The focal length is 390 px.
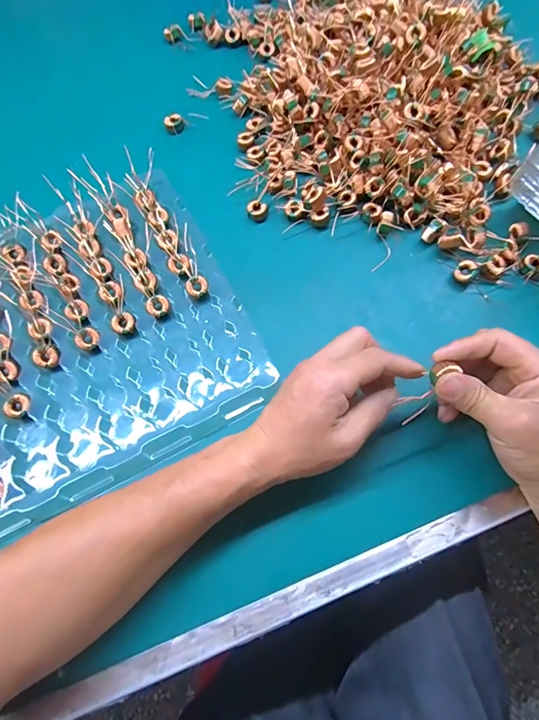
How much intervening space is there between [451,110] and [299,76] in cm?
16.9

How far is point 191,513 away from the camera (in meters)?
0.262

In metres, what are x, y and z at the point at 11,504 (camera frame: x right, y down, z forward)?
(-0.202, 0.113, 0.305)

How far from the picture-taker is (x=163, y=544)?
0.259 meters

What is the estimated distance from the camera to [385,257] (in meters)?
0.396

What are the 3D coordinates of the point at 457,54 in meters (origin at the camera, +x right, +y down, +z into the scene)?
(0.211, -0.343, 0.437)

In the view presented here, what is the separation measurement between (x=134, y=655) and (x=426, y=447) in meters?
0.267

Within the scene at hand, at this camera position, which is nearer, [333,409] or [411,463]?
[333,409]

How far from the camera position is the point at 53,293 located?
0.382 m

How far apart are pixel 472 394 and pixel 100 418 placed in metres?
0.293

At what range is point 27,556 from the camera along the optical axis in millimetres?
243

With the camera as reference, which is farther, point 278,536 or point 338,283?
point 338,283

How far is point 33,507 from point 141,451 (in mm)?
90

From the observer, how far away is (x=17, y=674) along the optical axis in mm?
231

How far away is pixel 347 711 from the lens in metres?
0.362

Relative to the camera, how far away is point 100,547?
24.9 centimetres

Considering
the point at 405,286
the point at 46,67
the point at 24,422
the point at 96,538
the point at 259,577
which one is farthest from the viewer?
the point at 46,67

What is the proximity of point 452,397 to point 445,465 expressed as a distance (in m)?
0.072

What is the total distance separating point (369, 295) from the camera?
0.390 metres

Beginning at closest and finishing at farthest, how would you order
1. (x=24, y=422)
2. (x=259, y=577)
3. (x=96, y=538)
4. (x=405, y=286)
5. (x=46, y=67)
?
1. (x=96, y=538)
2. (x=259, y=577)
3. (x=24, y=422)
4. (x=405, y=286)
5. (x=46, y=67)

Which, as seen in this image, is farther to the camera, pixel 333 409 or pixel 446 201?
pixel 446 201

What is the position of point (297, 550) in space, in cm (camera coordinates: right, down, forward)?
(2.1, 14.6, 29.8)

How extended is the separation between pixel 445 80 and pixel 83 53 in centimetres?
94.5
